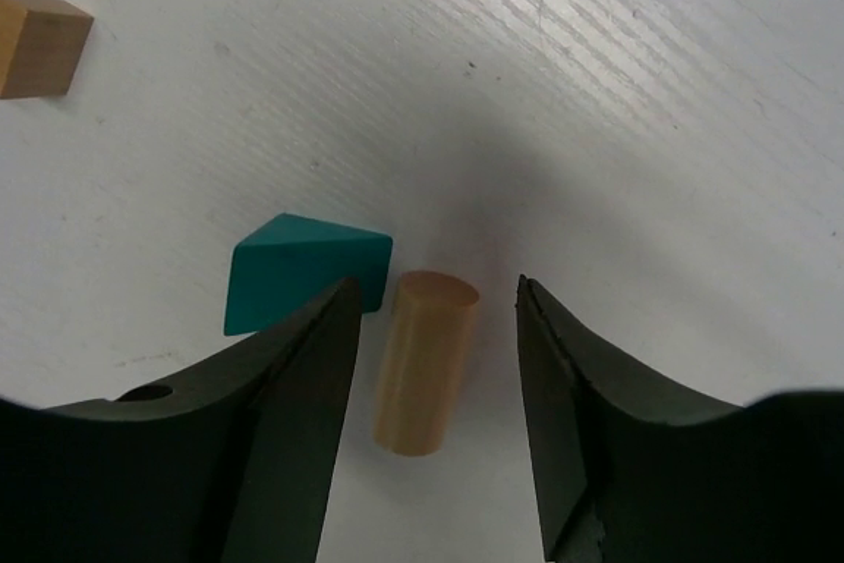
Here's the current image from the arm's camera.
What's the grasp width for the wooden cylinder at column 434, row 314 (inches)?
The wooden cylinder at column 434, row 314: about 1 in.

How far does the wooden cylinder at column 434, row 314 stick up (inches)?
It's 1 in tall.

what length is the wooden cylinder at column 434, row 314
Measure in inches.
Estimated 2 in.

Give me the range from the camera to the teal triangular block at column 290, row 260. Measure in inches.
The teal triangular block at column 290, row 260 sits about 6 in away.

